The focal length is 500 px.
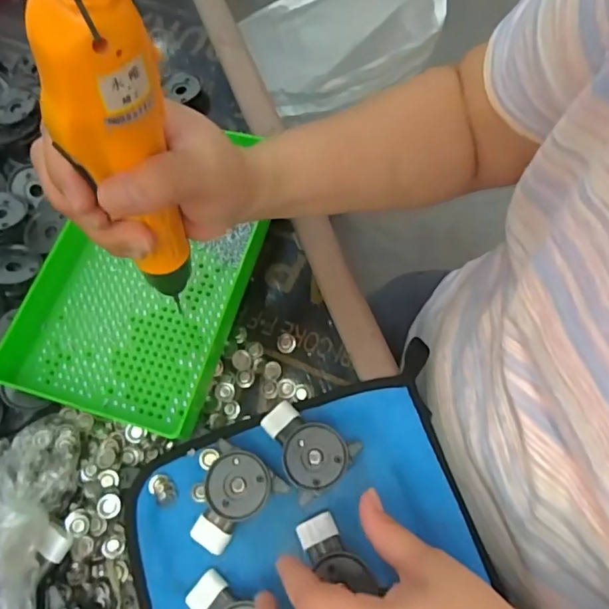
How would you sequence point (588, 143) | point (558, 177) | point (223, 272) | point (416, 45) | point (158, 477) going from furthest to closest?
point (416, 45), point (223, 272), point (158, 477), point (558, 177), point (588, 143)

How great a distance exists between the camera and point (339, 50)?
30.13 inches

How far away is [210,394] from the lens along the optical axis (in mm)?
375

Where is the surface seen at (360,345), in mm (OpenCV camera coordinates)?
(42, 31, 382)

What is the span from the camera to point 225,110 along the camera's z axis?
470 millimetres

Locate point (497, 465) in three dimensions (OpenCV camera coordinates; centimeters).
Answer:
(12.4, 10.3, 32.5)

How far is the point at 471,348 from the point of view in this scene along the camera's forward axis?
37.0cm

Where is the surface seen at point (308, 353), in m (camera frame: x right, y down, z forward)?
(0.003, 0.038, 0.388)

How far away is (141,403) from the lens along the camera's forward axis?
1.189ft

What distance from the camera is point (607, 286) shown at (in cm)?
24.2

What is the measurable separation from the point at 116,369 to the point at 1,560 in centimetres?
13.5

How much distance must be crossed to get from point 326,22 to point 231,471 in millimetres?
649

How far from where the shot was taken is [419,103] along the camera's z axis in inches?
13.04

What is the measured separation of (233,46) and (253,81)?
0.152 feet

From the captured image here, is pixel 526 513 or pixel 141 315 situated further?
pixel 141 315

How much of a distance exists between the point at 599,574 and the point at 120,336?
35.2cm

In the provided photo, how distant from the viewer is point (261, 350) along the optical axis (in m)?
0.390

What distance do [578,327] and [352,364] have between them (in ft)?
0.547

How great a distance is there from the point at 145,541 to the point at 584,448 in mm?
278

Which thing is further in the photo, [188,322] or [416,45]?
[416,45]

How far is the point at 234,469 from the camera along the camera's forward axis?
0.336 meters

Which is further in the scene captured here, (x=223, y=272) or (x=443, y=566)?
(x=223, y=272)

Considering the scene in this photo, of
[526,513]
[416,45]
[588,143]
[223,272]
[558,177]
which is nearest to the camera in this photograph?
[588,143]
